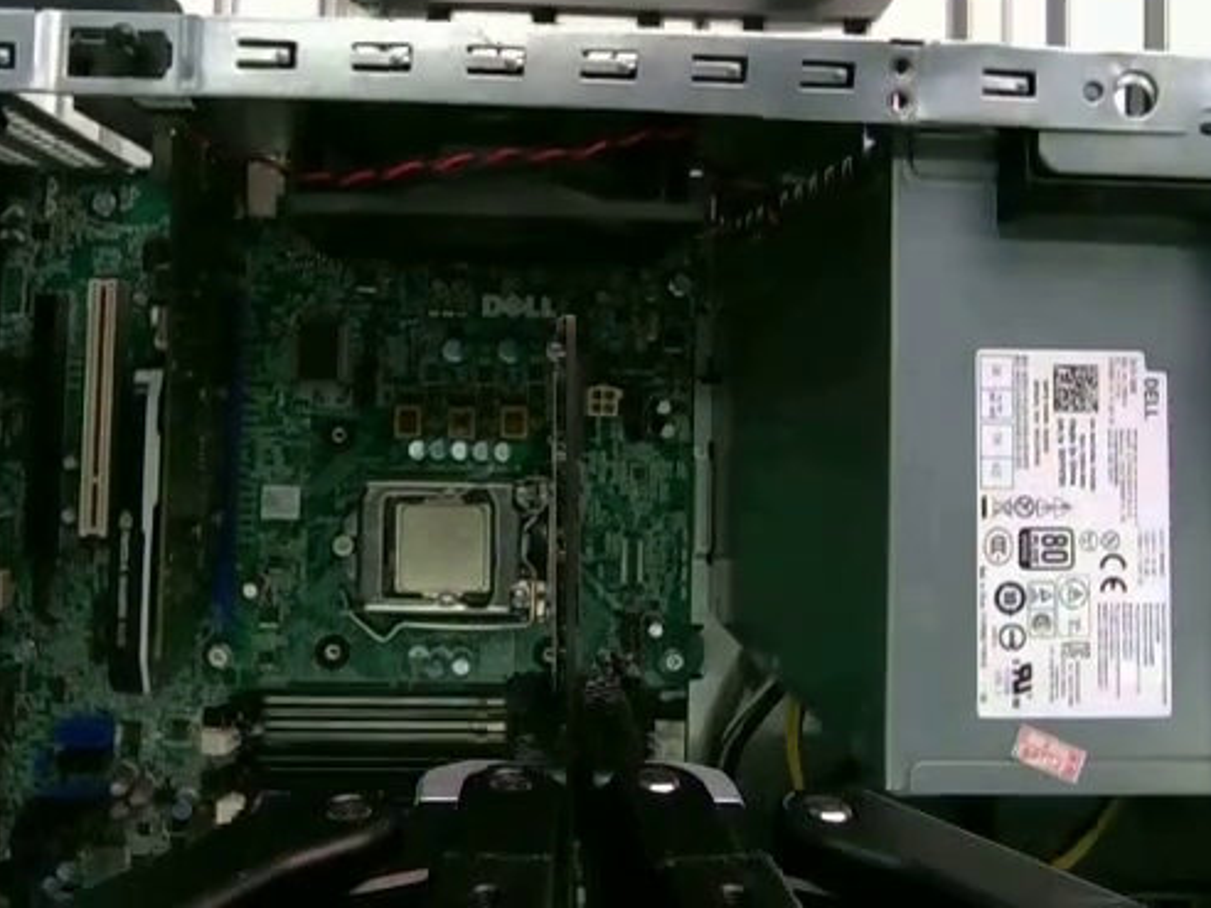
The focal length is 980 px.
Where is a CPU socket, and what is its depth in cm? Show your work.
Location: (439, 540)
Endpoints: (360, 551), (518, 551)
Size in pixels = 518 - 360 = 158 px
Physical size: about 5.4 cm
Depth = focal length * physical size / size in pixels = 980 * 5.4 / 158 = 33.5 cm
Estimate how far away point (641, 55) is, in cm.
19.1
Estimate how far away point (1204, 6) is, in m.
0.375
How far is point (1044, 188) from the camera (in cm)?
19.8
